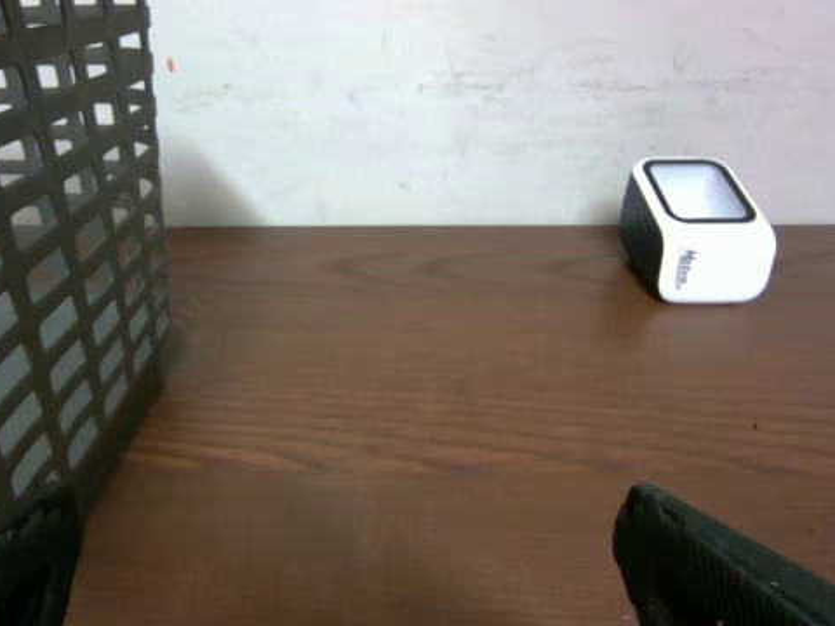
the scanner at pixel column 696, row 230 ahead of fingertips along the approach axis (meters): 0.347
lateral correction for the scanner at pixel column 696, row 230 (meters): right by 0.271
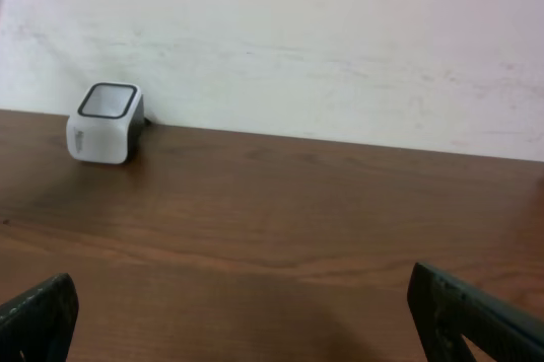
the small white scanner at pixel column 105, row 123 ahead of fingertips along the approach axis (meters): 0.372
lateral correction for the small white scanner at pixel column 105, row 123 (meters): left by 0.183
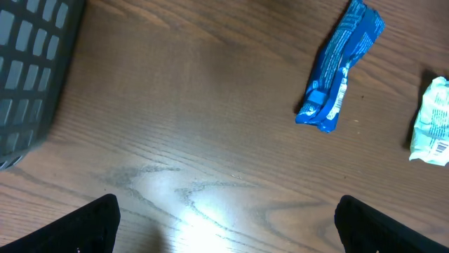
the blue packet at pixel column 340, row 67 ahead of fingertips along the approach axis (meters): 0.231
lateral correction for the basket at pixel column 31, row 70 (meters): left by 0.194
